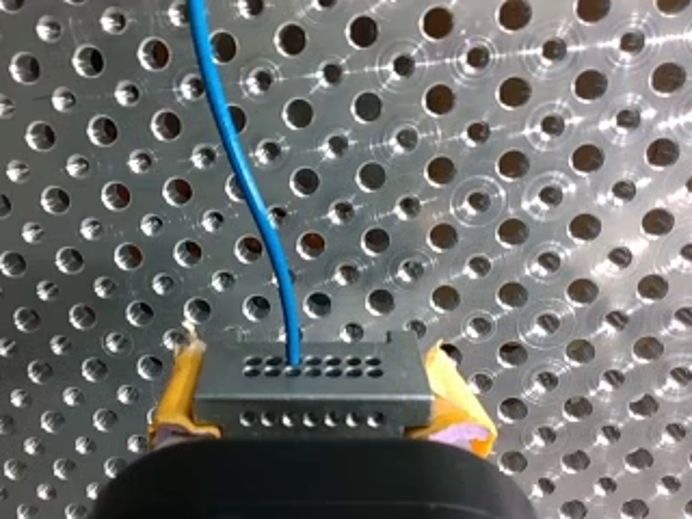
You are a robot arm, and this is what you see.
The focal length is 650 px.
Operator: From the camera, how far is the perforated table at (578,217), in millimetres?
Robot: Roughly 198 millimetres
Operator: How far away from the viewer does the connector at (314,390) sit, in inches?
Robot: Roughly 4.7 inches
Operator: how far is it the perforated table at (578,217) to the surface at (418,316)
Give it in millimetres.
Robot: Roughly 56 millimetres
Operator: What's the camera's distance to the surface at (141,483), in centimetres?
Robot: Roughly 8.3 centimetres
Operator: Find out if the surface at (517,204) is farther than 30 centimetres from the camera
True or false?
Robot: False
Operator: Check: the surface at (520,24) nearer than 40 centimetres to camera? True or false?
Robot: True
